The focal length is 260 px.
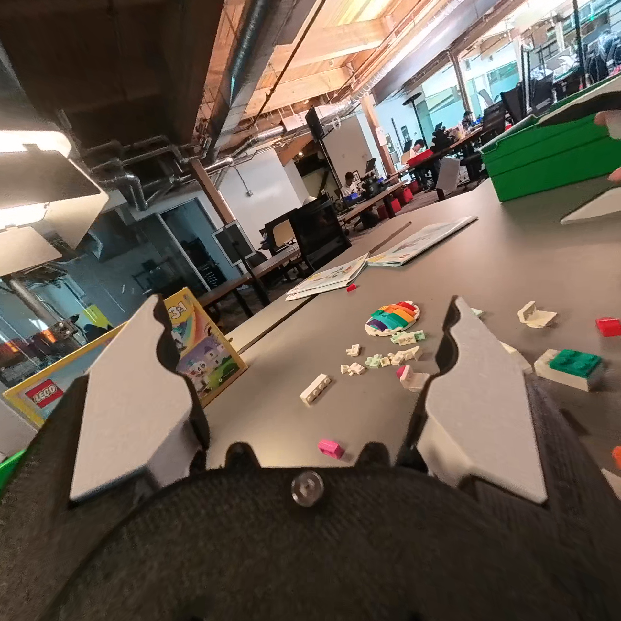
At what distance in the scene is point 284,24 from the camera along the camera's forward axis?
2598mm

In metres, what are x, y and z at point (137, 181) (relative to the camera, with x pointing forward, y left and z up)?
(4.199, 2.781, 2.077)

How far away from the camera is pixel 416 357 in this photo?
22.6 cm

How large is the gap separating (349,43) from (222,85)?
3.055 meters

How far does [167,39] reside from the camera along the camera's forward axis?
299.7 centimetres

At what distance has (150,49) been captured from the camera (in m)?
3.171

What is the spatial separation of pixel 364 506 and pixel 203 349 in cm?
33.4

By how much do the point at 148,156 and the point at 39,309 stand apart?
15.468ft

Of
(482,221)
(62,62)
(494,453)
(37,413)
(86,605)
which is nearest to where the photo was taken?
(86,605)

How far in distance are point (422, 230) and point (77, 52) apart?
4.083 metres

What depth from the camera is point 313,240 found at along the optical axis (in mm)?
2276

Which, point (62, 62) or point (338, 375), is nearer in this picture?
point (338, 375)

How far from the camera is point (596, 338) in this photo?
166 mm

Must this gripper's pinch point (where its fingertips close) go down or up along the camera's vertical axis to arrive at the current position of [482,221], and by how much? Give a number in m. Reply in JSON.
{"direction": "up", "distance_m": 0.136}

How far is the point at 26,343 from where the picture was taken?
4.434 metres

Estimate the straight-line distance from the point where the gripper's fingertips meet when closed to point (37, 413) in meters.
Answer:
0.299

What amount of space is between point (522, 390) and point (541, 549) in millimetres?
40

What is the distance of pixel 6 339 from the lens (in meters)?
4.276

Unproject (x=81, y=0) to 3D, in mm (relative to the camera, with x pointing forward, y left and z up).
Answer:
(2083, 1830, 2481)

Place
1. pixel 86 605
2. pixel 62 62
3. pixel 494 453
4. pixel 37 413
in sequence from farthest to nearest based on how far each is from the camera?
pixel 62 62, pixel 37 413, pixel 494 453, pixel 86 605

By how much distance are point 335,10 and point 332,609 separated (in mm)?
6418

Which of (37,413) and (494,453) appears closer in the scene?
(494,453)

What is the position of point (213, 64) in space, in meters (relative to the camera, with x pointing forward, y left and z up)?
(3.563, 1.320, 3.359)

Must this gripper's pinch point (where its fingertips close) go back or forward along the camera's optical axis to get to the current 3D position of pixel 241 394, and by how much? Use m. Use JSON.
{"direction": "forward", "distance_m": 0.175}

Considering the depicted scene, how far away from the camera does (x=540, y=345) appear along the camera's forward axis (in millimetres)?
180

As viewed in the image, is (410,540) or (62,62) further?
(62,62)

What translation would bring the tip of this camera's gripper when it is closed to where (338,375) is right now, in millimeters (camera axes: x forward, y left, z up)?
(111, -28, -80)
